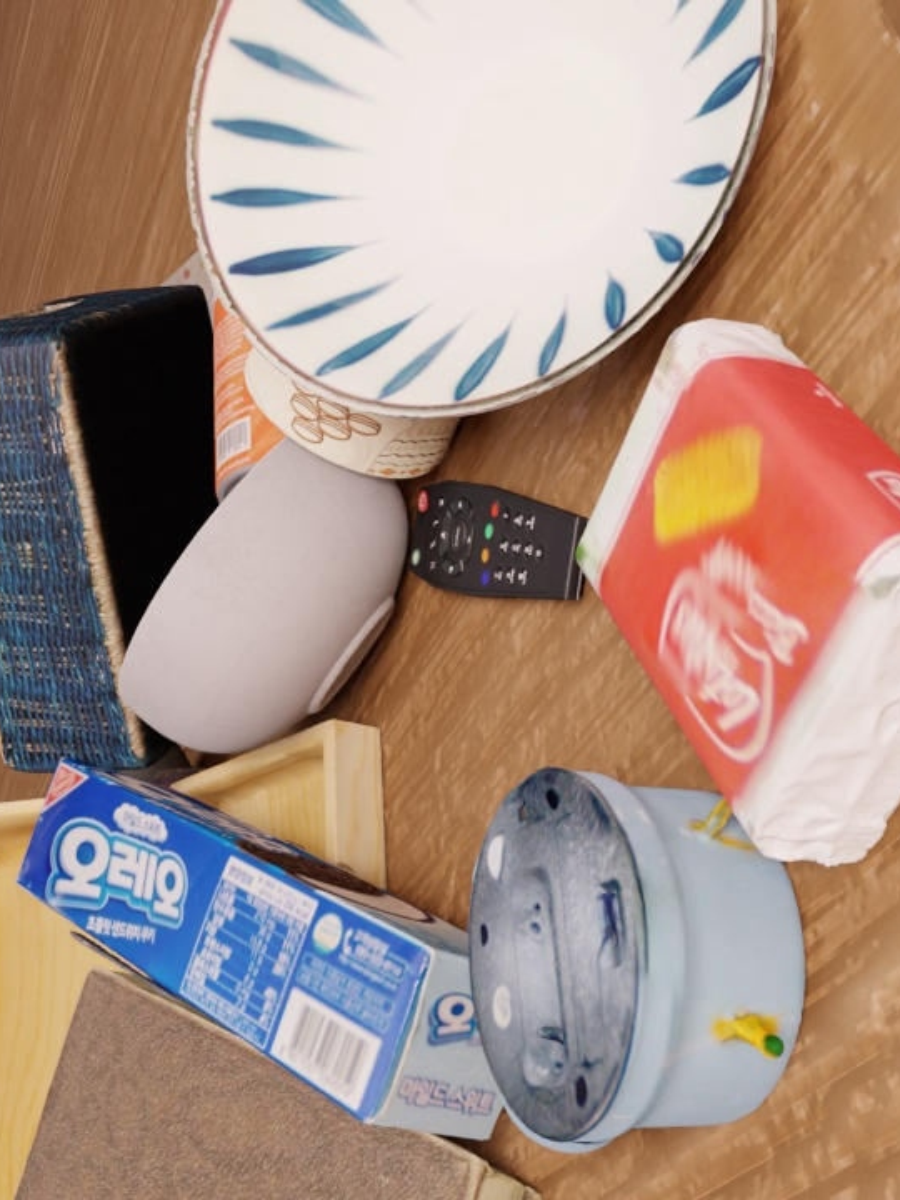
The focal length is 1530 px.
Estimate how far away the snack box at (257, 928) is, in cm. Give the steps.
Opposite edges: (23, 854), (499, 1103)
Physical size parallel to the image plane ≈ 18.7 cm
Size in the image = √((499 − 23)² + (1103 − 854)²) = 537 px
Distance from the camera = focal length × physical size ÷ size in the image = 1530 × 18.7 ÷ 537 = 53.3 cm
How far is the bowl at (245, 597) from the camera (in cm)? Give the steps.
Opposite edges: (358, 474), (177, 745)
Physical size parallel to the image plane ≈ 12.5 cm
Size in the image = √((358 − 177)² + (745 − 474)²) = 326 px
Distance from the camera = focal length × physical size ÷ size in the image = 1530 × 12.5 ÷ 326 = 58.7 cm
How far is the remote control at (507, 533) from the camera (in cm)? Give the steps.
Opposite edges: (409, 536), (576, 552)
Physical size parallel to the image plane ≈ 5.7 cm
Size in the image = √((576 − 409)² + (552 − 536)²) = 168 px
Distance from the camera = focal length × physical size ÷ size in the image = 1530 × 5.7 ÷ 168 = 51.9 cm
